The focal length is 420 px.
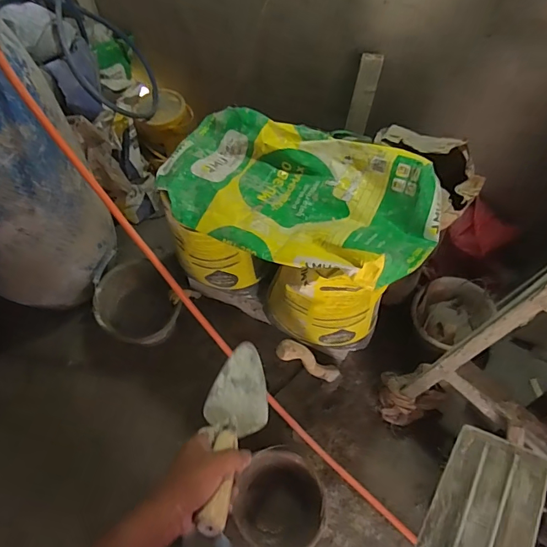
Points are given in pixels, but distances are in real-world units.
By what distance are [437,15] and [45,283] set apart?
1295 millimetres

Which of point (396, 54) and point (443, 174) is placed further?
point (396, 54)

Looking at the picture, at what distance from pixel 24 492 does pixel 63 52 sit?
1.388m

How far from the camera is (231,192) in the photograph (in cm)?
97.3

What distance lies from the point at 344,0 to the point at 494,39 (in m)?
0.379

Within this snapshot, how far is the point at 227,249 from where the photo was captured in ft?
3.751

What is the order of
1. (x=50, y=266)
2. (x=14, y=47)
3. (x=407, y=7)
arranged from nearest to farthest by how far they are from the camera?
(x=14, y=47) → (x=407, y=7) → (x=50, y=266)

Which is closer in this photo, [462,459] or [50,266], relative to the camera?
[462,459]

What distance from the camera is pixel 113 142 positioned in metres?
1.421

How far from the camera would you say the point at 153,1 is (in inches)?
55.14

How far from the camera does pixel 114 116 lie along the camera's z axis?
55.71 inches

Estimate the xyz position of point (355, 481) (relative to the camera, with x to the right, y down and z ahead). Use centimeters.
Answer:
(23.4, 60.8, 125.8)

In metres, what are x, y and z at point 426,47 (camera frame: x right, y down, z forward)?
(0.385, -0.579, 1.128)

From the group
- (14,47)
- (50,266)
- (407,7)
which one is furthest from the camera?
(50,266)

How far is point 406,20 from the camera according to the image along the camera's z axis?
43.08 inches

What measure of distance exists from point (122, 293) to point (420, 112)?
1138mm

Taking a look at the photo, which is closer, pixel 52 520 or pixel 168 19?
pixel 52 520

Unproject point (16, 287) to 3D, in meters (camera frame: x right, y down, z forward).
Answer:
(-0.776, 0.042, 1.204)

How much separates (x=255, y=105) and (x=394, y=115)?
0.447 m

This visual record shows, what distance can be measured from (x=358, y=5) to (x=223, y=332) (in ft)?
3.478

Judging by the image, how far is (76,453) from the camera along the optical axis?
4.498 ft

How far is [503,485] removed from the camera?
0.477 meters

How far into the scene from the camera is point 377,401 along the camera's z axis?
137.6 centimetres
